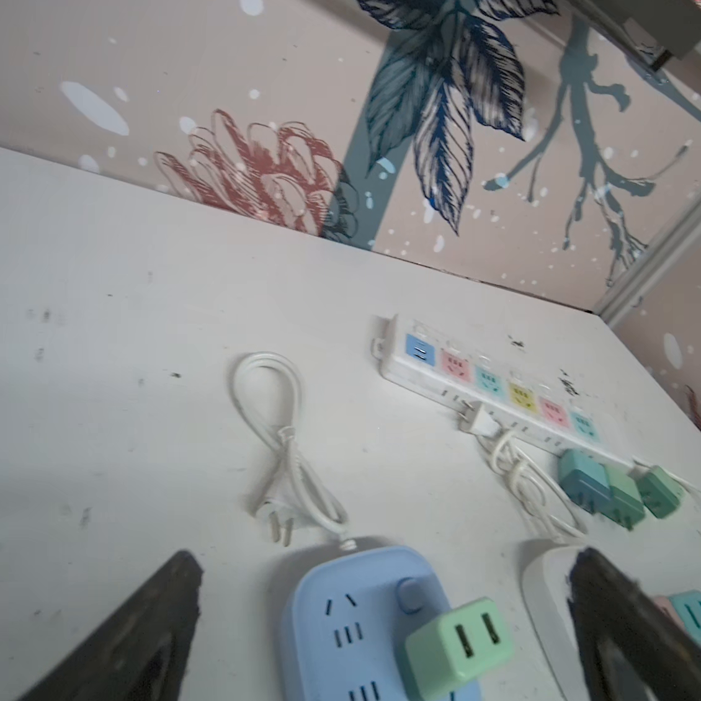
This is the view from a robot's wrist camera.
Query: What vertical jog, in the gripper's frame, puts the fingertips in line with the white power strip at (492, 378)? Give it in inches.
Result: Down: 6.4 inches
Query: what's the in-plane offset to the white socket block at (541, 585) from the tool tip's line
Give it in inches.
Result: Right: 4.6 inches, then down: 8.0 inches
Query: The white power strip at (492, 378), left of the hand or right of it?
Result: Right
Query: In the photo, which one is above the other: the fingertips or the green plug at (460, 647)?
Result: The fingertips
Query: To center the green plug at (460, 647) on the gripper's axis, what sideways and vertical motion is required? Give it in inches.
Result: Right: 1.5 inches, then down: 4.8 inches
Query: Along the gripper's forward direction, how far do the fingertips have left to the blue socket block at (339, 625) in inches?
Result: About 2.8 inches
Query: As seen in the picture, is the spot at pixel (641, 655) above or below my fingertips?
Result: Below
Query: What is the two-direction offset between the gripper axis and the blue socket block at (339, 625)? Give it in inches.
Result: Left: 0.8 inches, then down: 5.5 inches
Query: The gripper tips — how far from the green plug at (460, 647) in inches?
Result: About 5.4 inches
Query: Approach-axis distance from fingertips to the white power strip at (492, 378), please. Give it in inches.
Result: About 12.8 inches
